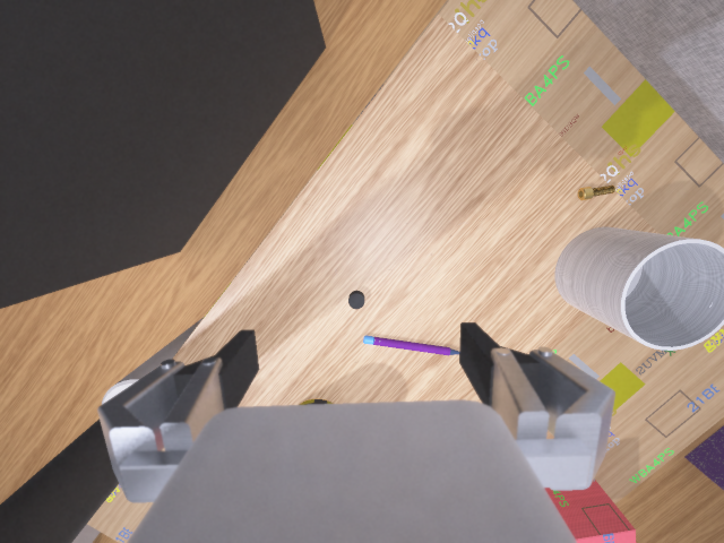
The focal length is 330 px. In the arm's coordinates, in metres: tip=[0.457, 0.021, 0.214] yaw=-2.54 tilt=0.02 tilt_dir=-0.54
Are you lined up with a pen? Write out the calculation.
Pen: at (410, 345)
Where the gripper would land: (361, 262)
Offset right in the image ≈ 0.048 m
Offset up in the image ≈ -0.091 m
Image right, in the arm's axes = (cos(yaw), sin(yaw)) = (cos(-2.54), sin(-2.54)) = (-0.824, -0.566)
Image up, in the arm's axes = (-sin(yaw), cos(yaw)) = (0.566, -0.824)
Move = offset right × image right + offset up × image up = 0.048 × (-0.824, -0.566) + (-0.091) × (0.566, -0.824) = (-0.091, 0.048) m
New position = tip + move = (0.457, 0.021) + (-0.091, 0.048) = (0.366, 0.069) m
Length of the move = √((-0.091)² + 0.048²) = 0.103 m
Lined up (within 0.02 m)? 0.103 ≥ 0.02, so no
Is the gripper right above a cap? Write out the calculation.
Cap: at (356, 300)
Where the gripper would land: (361, 262)
Offset right in the image ≈ -0.006 m
Offset up in the image ≈ -0.037 m
Image right, in the arm's axes = (cos(yaw), sin(yaw)) = (cos(-2.54), sin(-2.54)) = (-0.824, -0.566)
Image up, in the arm's axes = (-sin(yaw), cos(yaw)) = (0.566, -0.824)
Move = offset right × image right + offset up × image up = -0.006 × (-0.824, -0.566) + (-0.037) × (0.566, -0.824) = (-0.016, 0.034) m
New position = tip + move = (0.457, 0.021) + (-0.016, 0.034) = (0.441, 0.055) m
Length of the move = √((-0.016)² + 0.034²) = 0.038 m
Lined up (within 0.02 m)? 0.038 ≥ 0.02, so no
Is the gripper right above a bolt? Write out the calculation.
Bolt: at (594, 191)
Where the gripper would land: (361, 262)
Offset right in the image ≈ 0.226 m
Offset up in the image ≈ 0.064 m
Image right, in the arm's axes = (cos(yaw), sin(yaw)) = (cos(-2.54), sin(-2.54)) = (-0.824, -0.566)
Image up, in the arm's axes = (-sin(yaw), cos(yaw)) = (0.566, -0.824)
Move = offset right × image right + offset up × image up = 0.226 × (-0.824, -0.566) + 0.064 × (0.566, -0.824) = (-0.150, -0.181) m
New position = tip + move = (0.457, 0.021) + (-0.150, -0.181) = (0.307, -0.160) m
Length of the move = √((-0.150)² + (-0.181)²) = 0.235 m
Lined up (within 0.02 m)? 0.235 ≥ 0.02, so no
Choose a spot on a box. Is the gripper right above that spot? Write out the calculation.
Box: at (592, 515)
Where the gripper would land: (361, 262)
Offset right in the image ≈ 0.220 m
Offset up in the image ≈ -0.250 m
Image right, in the arm's axes = (cos(yaw), sin(yaw)) = (cos(-2.54), sin(-2.54)) = (-0.824, -0.566)
Image up, in the arm's axes = (-sin(yaw), cos(yaw)) = (0.566, -0.824)
Move = offset right × image right + offset up × image up = 0.220 × (-0.824, -0.566) + (-0.250) × (0.566, -0.824) = (-0.323, 0.081) m
New position = tip + move = (0.457, 0.021) + (-0.323, 0.081) = (0.134, 0.102) m
Length of the move = √((-0.323)² + 0.081²) = 0.333 m
Lined up (within 0.02 m)? 0.333 ≥ 0.02, so no
